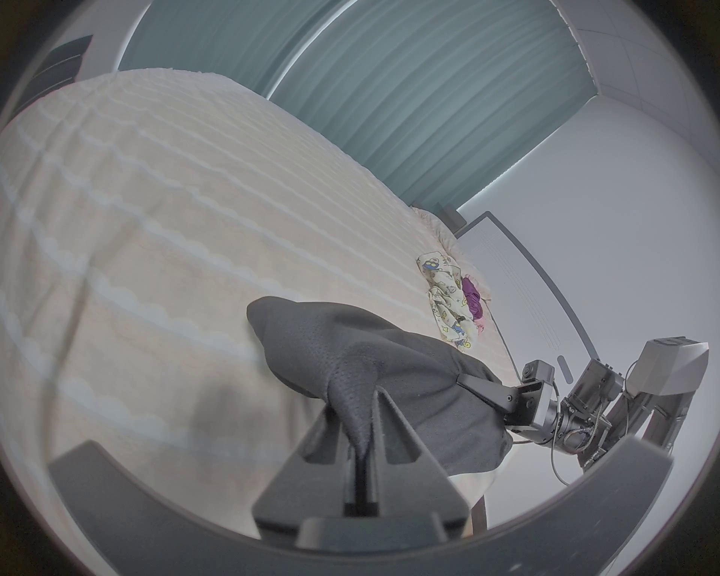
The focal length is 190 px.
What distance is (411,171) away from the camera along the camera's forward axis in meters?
1.39

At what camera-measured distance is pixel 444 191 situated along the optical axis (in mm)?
1551

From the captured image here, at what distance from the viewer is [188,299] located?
0.414ft

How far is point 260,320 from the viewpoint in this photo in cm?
12.8

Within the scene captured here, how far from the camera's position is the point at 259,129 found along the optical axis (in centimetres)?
40.2

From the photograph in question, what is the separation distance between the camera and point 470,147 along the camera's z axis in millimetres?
1204

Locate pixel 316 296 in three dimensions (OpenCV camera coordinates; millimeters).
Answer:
(-52, 9, 232)

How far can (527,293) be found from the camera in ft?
3.02

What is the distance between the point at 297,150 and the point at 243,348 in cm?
58.1

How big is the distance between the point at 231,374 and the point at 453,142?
70.65 inches

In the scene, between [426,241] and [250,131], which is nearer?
[250,131]

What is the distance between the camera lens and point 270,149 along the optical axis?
14.76 inches

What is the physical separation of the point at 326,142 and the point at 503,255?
1.28 m

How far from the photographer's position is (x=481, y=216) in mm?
1360

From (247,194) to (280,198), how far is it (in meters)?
0.06

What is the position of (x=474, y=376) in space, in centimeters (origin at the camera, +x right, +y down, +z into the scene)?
(12.3, 9.4, 17.9)

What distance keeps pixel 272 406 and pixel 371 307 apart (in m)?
0.20

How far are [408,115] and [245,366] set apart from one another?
5.255 feet

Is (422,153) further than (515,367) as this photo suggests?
Yes

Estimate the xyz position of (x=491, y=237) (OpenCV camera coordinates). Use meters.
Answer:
(0.973, -0.378, 1.240)

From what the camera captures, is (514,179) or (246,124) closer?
(246,124)

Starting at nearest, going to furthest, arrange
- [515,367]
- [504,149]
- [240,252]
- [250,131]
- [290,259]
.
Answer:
1. [240,252]
2. [290,259]
3. [250,131]
4. [515,367]
5. [504,149]

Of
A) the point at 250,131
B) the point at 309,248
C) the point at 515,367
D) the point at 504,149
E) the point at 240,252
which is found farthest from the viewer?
the point at 504,149
